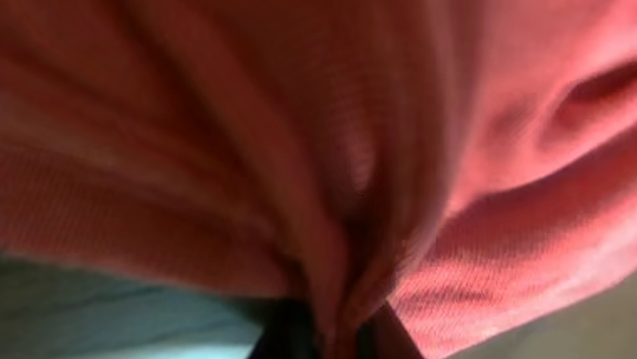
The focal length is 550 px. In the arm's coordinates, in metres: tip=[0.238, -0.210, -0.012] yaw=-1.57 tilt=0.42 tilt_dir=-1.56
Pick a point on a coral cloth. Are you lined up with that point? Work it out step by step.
Coral cloth: at (331, 66)
Going straight down, the gripper lands at: (320, 306)
Error right in the picture ≈ 0.003 m
Error up in the picture ≈ 0.044 m
Picture right, in the arm's axes = (cos(yaw), sin(yaw)) = (cos(-1.57), sin(-1.57)) = (0.001, -1.000)
Picture up, in the arm's axes = (-sin(yaw), cos(yaw)) = (1.000, 0.001)
Move = error right * picture right + error up * picture up = 0.003 * (0.001, -1.000) + 0.044 * (1.000, 0.001) = (0.044, -0.003) m
Target = tip + move = (0.238, -0.210) + (0.044, -0.003) = (0.282, -0.213) m
Distance to move = sqrt(0.044^2 + (-0.003)^2) = 0.044 m
Lined up (within 0.02 m)? 0.044 >= 0.02, so no
